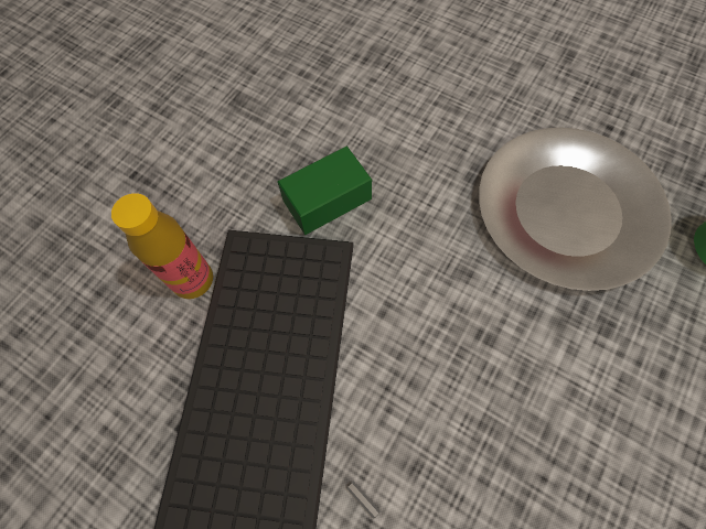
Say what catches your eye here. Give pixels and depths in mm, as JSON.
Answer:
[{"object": "plate", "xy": [575, 208], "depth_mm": 509}, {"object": "block", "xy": [325, 190], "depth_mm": 481}, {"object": "bottle", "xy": [162, 246], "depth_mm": 389}]

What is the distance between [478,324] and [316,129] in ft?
0.94

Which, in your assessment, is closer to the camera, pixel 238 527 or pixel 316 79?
pixel 238 527

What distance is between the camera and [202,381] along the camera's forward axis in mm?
433

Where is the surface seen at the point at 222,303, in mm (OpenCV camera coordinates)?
(-125, 37, 462)

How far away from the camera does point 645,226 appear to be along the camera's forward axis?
491mm

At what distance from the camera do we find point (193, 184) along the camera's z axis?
1.759 feet

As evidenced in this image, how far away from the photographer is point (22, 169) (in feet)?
1.80

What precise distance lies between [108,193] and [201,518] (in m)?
0.35

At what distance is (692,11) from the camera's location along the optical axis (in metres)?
0.62

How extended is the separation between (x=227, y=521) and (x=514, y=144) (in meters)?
0.46

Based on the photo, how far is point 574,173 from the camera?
0.53 meters

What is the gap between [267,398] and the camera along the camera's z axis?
42.6 cm

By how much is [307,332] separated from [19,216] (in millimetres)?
348

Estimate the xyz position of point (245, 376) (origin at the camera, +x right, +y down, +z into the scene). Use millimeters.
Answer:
(-96, 100, 434)

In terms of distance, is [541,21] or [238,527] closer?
[238,527]

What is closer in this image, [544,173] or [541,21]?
[544,173]

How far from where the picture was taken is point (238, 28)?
0.63 metres
